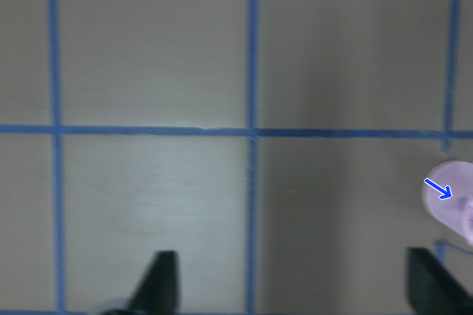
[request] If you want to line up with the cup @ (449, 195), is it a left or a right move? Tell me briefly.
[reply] Aligning the TCP with the cup @ (449, 195) requires a shift to the right.
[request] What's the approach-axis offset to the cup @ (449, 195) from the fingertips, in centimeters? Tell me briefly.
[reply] Measured along the approach axis, the fingertips are short of the cup @ (449, 195) by 25.0cm.
